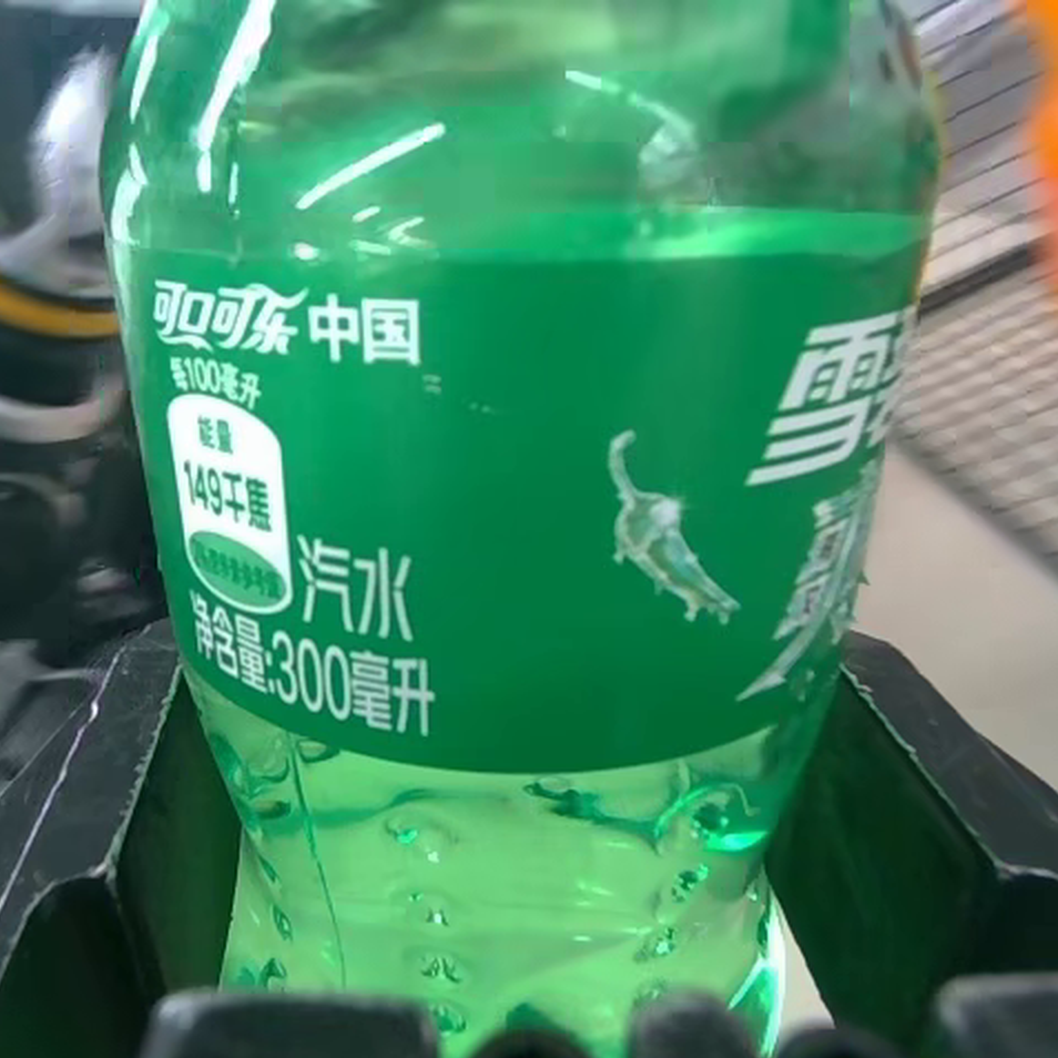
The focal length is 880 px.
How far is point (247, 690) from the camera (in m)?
0.062
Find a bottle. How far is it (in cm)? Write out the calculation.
Position in the image: (446, 693)
Opposite edges: (158, 531), (866, 531)
Apparent size = 866 - 158 = 708 px
Real size ~ 5.0 cm
Depth = focal length * real size / apparent size = 880 * 5.0 / 708 = 6.2 cm
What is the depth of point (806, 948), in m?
0.077
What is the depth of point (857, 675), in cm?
7.2
